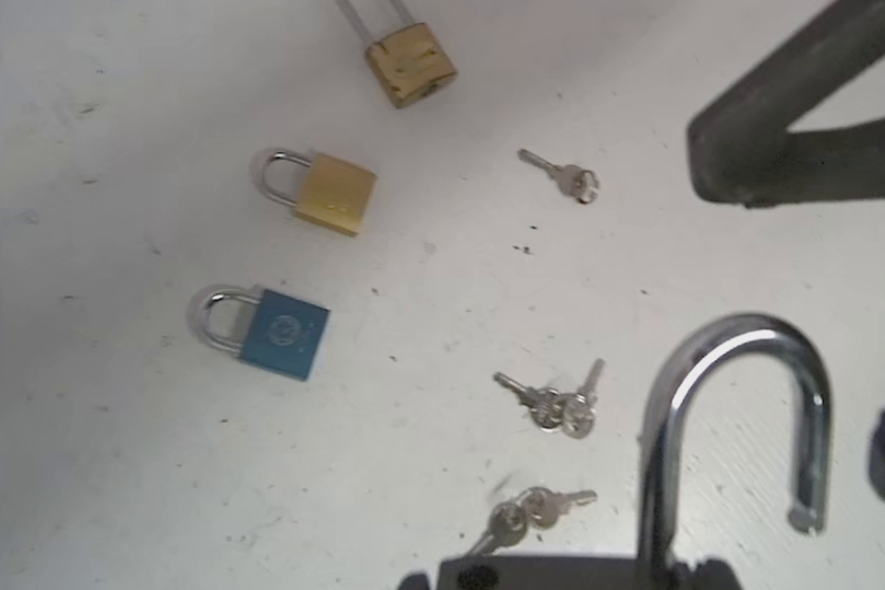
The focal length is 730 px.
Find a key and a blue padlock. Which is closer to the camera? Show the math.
Key: pixel (579, 181), depth ≈ 32.4 cm
Blue padlock: pixel (287, 327), depth ≈ 25.4 cm
Comparison: 25.4 < 32.4
Closer: blue padlock
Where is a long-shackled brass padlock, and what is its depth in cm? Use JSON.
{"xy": [410, 67], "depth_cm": 30.4}
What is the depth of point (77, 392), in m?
0.233
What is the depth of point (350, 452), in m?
0.257
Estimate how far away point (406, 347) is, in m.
0.276
